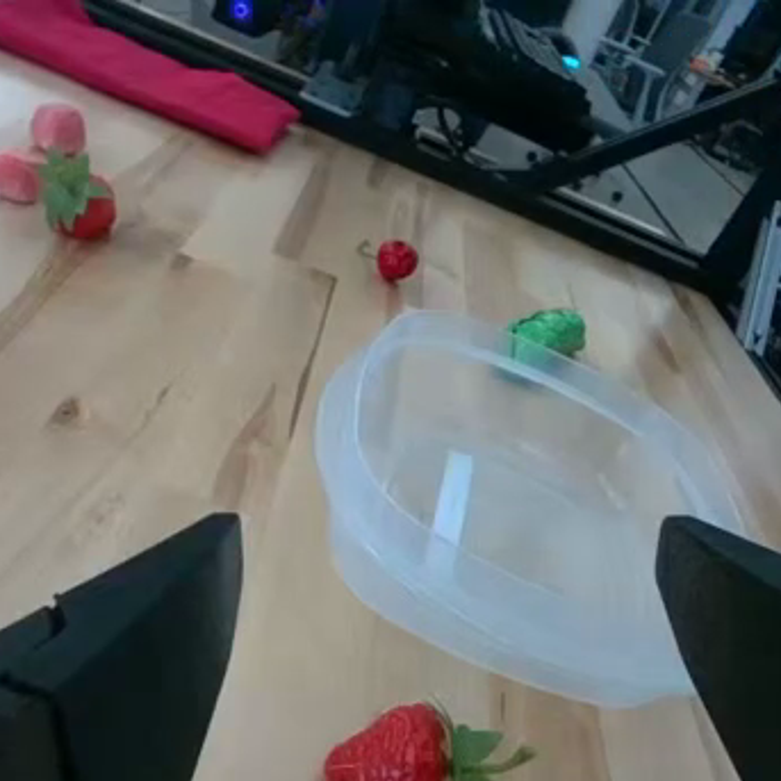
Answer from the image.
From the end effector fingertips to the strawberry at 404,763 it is 12.9 centimetres.
